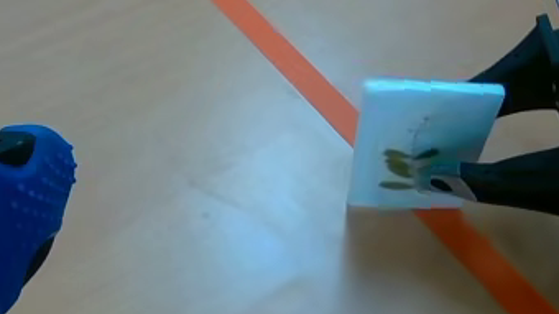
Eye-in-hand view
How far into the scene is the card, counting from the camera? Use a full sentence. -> The card is at a depth of 11.7 inches.
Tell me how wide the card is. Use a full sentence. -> The physical width of the card comes out to 2.3 inches.
